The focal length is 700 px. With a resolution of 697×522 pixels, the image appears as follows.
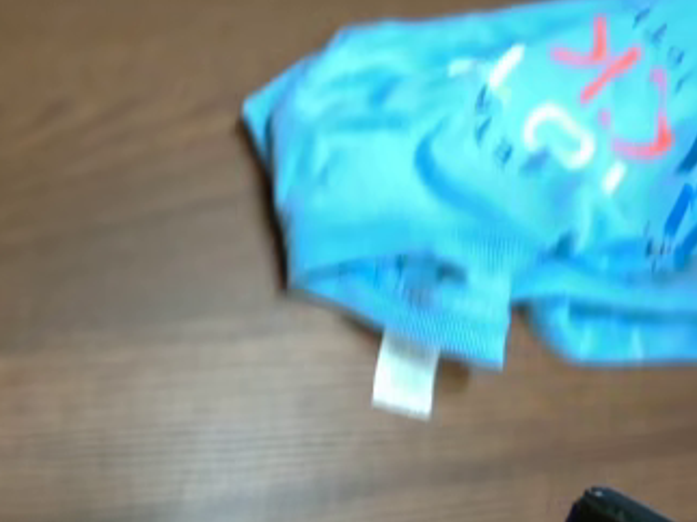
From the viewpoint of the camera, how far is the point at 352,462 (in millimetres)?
295

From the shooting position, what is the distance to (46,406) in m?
0.265

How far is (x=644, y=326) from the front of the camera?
353 millimetres

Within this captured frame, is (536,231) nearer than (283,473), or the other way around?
(283,473)

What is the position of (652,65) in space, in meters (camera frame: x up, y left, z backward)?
(0.105, -0.161, -0.407)

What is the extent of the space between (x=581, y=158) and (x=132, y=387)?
0.799 ft

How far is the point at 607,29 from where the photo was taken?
1.309 ft

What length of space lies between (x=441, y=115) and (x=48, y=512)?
23.7 centimetres

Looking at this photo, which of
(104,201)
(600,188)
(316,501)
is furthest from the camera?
(600,188)

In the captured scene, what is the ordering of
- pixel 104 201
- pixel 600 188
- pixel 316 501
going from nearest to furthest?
pixel 316 501 → pixel 104 201 → pixel 600 188

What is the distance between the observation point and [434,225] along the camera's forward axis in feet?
1.023

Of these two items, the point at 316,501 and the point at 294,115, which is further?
the point at 294,115

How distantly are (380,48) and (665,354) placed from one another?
19.9cm

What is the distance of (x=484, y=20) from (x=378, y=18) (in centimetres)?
5.6

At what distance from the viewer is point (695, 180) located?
0.385 meters

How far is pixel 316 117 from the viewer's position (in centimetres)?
31.7

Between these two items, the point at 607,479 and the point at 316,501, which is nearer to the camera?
the point at 316,501

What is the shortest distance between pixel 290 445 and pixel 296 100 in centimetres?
15.2

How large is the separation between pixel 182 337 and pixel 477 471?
0.138 metres

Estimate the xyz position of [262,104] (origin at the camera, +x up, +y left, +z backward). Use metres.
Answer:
(0.075, 0.042, -0.335)

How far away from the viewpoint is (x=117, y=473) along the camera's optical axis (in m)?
0.264

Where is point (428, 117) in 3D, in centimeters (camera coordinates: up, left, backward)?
(6.5, -3.4, -32.7)

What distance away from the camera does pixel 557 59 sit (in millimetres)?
377
